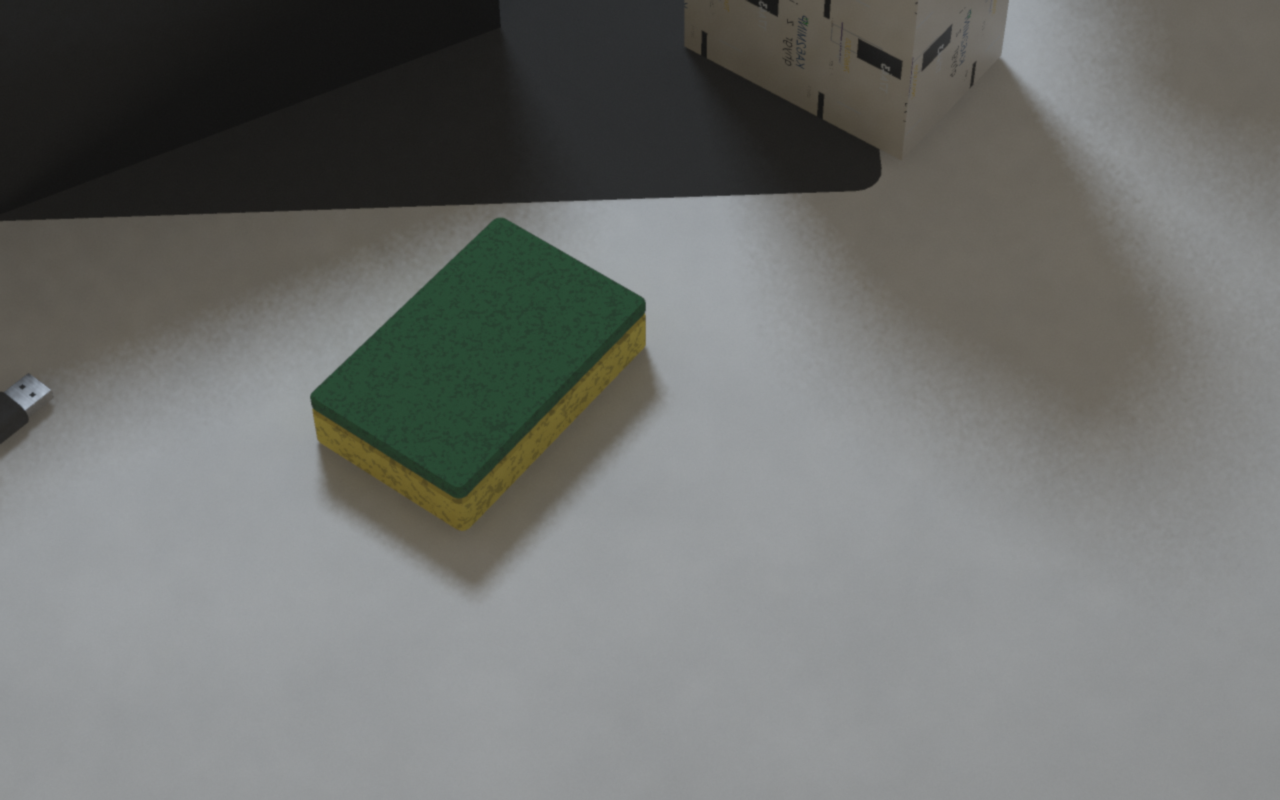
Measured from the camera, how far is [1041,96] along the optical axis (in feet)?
3.288

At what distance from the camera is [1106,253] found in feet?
3.130

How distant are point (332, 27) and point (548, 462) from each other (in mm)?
198

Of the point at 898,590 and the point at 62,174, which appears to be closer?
the point at 898,590

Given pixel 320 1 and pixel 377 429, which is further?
pixel 320 1

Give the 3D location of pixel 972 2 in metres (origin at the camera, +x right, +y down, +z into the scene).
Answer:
(0.120, -0.144, 0.961)

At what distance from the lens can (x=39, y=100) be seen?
93.8 cm

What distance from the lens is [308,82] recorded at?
0.997 meters

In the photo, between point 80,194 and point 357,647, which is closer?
point 357,647

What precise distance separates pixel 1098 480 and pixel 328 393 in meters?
0.259

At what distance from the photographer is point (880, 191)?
0.973 meters

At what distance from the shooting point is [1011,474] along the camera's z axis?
89.4 cm

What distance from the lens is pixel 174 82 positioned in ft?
3.162

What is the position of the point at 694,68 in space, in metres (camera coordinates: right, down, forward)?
(0.021, -0.126, 1.012)

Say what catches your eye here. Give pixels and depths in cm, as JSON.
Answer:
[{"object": "plug", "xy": [21, 404], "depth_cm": 90.7}]

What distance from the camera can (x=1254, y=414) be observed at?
35.78 inches

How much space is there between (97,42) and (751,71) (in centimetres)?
24.3

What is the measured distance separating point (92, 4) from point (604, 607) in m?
0.276
